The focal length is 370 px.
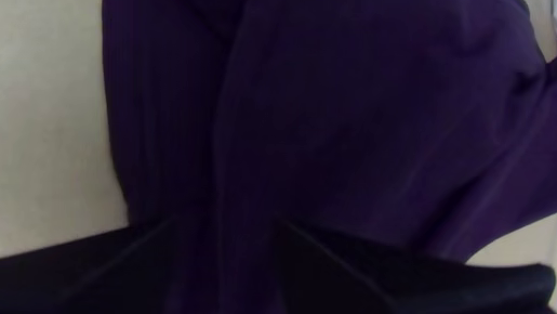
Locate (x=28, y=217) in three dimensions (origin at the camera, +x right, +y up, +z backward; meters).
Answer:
(-0.088, -0.023, -0.111)

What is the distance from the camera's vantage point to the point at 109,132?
0.124 meters

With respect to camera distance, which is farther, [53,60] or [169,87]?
[169,87]

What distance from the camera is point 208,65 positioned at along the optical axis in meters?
0.139

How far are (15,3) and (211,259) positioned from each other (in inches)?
4.81

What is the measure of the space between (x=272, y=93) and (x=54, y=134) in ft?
0.258

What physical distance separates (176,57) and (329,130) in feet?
0.205

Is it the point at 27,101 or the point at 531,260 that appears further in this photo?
the point at 531,260

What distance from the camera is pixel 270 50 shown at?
126 mm

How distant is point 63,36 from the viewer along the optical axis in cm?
11.1

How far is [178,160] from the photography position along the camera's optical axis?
0.137 m

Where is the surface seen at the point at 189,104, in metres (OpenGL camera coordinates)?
(-0.033, 0.020, -0.137)

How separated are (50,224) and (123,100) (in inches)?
2.12

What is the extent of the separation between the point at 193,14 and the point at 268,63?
0.037 meters

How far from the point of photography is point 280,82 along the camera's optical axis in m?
0.128

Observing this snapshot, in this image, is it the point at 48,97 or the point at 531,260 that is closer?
the point at 48,97

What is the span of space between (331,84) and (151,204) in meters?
0.079

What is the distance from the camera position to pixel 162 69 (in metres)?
0.130

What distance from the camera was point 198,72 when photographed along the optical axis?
0.137 m

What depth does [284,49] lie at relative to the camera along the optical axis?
12.6cm

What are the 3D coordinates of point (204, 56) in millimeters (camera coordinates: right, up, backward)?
(-28, 38, -138)
